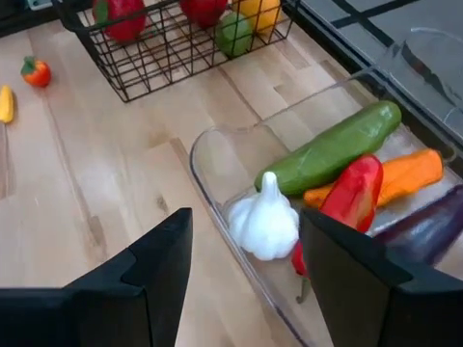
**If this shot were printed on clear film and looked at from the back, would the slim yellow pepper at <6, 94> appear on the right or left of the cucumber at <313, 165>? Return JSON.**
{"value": "right"}

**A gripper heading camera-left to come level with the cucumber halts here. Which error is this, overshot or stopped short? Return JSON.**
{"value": "overshot"}

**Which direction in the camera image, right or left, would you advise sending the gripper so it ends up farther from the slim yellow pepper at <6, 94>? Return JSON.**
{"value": "right"}

